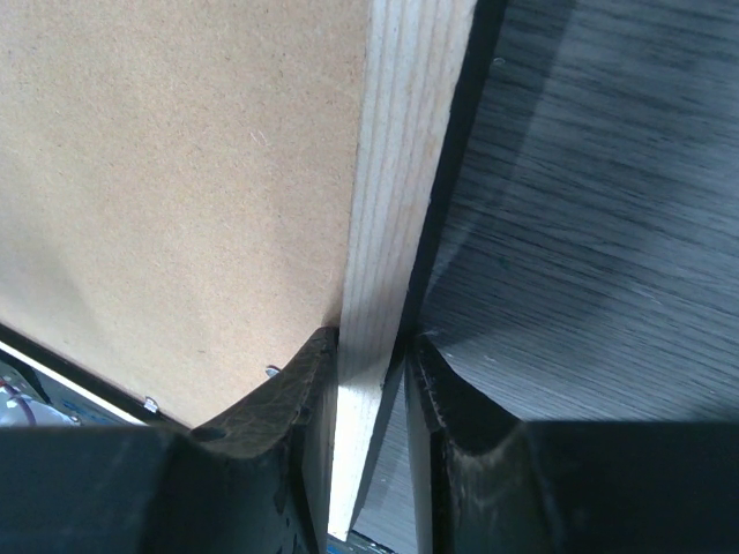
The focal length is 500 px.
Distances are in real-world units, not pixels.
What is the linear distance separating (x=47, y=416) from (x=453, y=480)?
0.576 m

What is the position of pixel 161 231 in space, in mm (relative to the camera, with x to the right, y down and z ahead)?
(-63, -14, 152)

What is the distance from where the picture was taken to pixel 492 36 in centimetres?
7.8

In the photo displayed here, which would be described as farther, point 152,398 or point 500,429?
point 152,398

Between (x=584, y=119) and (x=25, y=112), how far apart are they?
0.479ft

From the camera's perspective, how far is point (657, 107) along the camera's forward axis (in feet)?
0.252

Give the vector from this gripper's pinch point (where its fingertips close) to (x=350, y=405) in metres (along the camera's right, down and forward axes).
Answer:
(-0.007, 0.021, 0.008)

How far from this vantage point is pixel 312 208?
11.6 cm

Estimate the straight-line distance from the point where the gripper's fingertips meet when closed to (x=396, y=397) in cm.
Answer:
3.7

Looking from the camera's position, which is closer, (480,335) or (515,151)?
(515,151)

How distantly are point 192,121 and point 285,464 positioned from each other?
0.081 metres

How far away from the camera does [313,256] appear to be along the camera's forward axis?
128mm

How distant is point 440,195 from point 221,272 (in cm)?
8.3

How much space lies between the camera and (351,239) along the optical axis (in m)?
0.107

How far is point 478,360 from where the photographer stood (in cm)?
14.1

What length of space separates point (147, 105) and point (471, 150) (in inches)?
2.97

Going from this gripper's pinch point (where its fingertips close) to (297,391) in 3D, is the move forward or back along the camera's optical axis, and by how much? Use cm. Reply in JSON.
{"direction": "back", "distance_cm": 5.2}

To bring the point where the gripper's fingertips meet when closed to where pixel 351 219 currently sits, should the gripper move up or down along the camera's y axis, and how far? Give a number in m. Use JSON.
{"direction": "up", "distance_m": 0.032}

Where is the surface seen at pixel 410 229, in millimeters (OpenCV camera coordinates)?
(8, -9, 98)

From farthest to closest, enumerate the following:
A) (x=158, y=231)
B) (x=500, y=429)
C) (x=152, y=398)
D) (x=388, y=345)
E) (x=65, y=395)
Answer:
1. (x=65, y=395)
2. (x=152, y=398)
3. (x=158, y=231)
4. (x=388, y=345)
5. (x=500, y=429)

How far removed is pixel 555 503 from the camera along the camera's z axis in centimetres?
3.3

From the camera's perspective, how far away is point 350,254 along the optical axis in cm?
11.1

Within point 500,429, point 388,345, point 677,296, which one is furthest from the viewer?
point 388,345

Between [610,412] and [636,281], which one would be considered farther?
[610,412]

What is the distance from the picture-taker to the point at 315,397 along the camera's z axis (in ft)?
0.312

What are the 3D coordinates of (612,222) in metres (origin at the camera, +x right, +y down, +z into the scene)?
(0.046, -0.010, 0.093)

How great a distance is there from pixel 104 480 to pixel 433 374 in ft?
0.264
